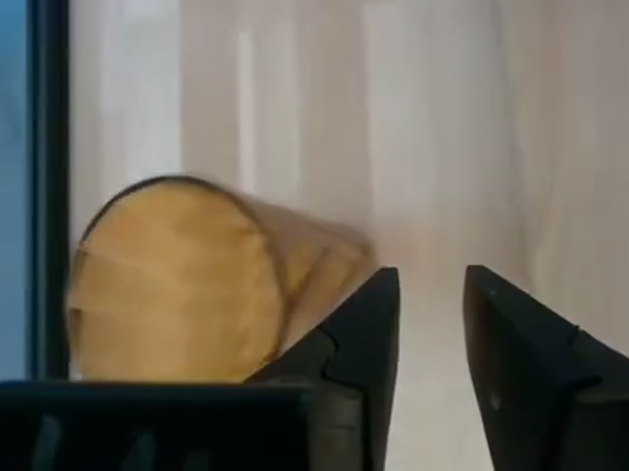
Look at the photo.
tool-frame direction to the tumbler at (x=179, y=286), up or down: down
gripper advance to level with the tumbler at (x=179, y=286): 0.067m
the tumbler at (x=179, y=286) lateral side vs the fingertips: left
